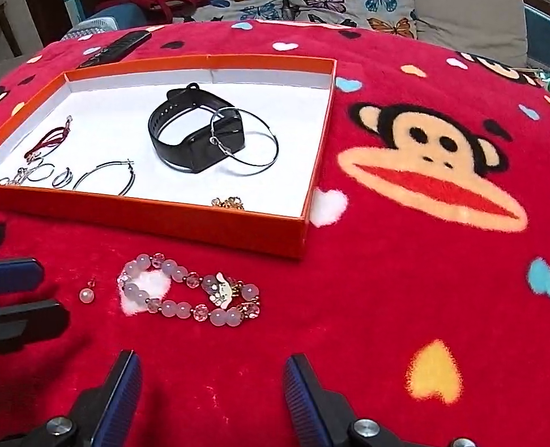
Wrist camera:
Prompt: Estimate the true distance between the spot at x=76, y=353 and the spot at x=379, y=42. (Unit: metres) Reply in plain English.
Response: My estimate is 0.468 meters.

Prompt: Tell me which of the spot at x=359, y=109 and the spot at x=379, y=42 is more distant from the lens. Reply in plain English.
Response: The spot at x=379, y=42 is the more distant one.

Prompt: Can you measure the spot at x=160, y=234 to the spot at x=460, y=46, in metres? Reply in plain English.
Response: Best guess: 1.654 meters.

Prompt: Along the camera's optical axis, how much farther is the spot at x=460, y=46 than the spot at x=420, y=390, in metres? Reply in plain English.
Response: The spot at x=460, y=46 sits 1.146 meters further back.

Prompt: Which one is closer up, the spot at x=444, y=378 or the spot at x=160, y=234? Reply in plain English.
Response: The spot at x=444, y=378 is closest.

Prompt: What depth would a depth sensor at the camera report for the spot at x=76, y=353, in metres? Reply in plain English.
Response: Somewhere near 0.140 meters.

